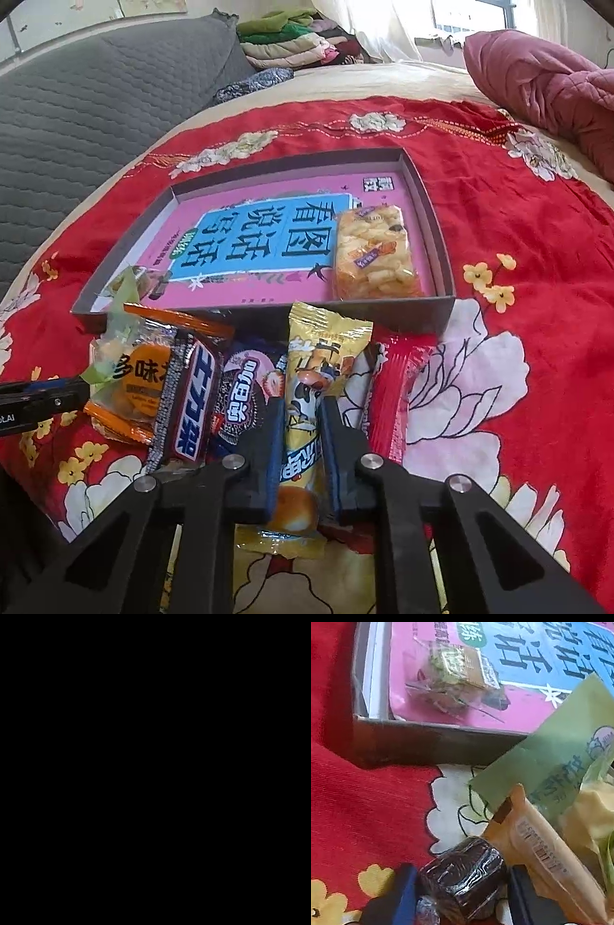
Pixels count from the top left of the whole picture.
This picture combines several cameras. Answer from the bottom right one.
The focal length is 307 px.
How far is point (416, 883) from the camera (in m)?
0.110
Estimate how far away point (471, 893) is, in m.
0.107
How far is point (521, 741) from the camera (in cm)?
12.5
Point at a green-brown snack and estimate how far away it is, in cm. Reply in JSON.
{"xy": [457, 676], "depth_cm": 13.3}
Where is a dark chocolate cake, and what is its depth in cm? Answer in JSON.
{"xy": [463, 884], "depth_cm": 10.7}
